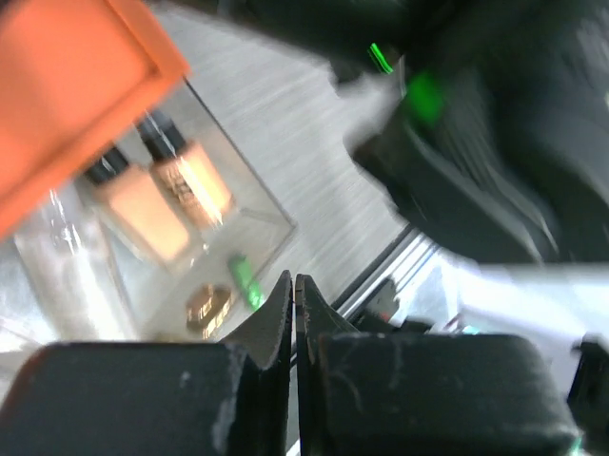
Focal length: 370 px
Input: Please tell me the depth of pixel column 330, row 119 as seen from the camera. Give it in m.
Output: approx. 0.461 meters
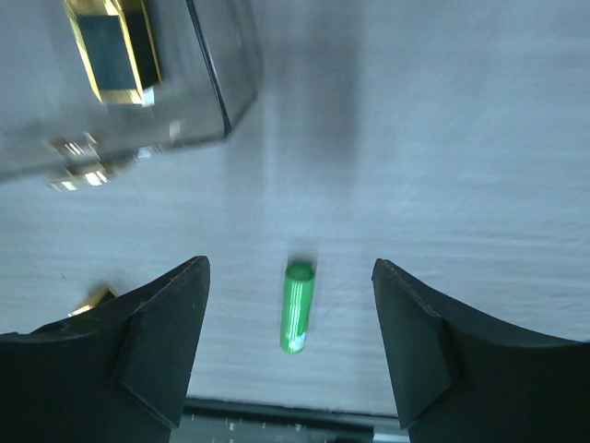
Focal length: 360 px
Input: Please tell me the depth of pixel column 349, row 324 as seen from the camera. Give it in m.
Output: approx. 0.255 meters
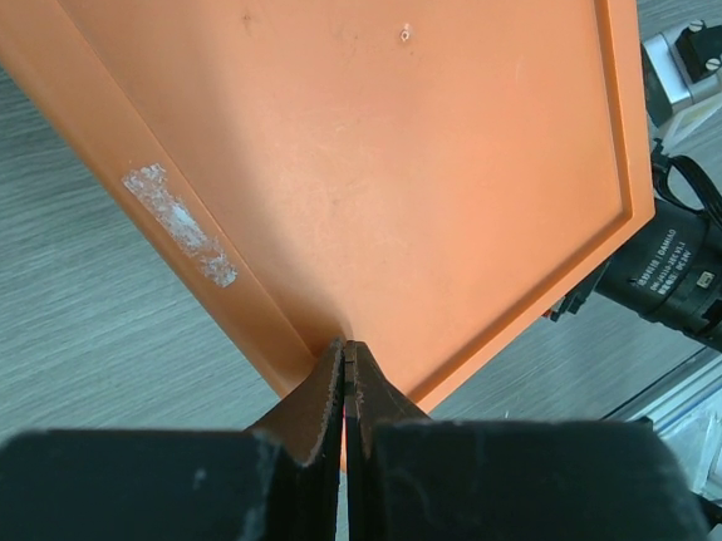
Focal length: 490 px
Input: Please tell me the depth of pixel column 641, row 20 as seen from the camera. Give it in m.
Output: approx. 0.364 meters
